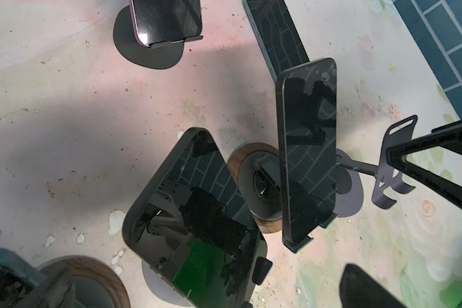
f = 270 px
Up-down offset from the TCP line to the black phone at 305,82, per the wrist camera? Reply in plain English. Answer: In the end effector frame, the vertical misalignment between the approach axis and the black phone at 305,82 is 0.017 m up.
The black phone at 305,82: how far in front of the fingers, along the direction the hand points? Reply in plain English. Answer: For the fingertips to be even with the black phone at 305,82, the arm must advance 0.141 m.
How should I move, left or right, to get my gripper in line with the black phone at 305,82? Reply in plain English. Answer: Horizontally, the black phone at 305,82 is offset from the gripper to the right.
